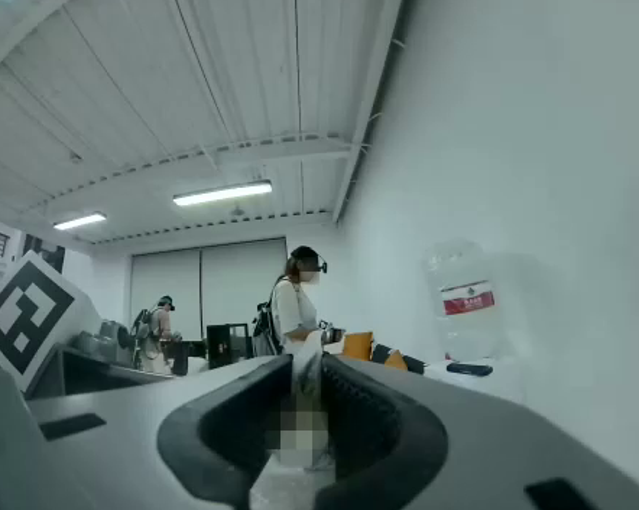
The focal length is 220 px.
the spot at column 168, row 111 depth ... 57.5 inches
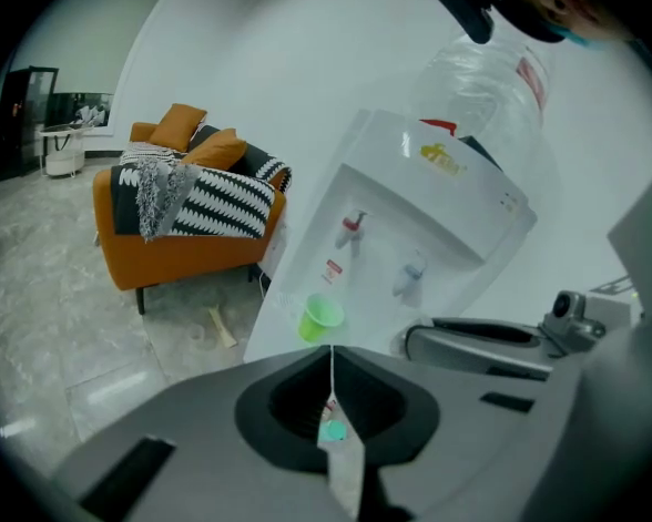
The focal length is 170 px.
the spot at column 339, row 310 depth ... 12.1 inches
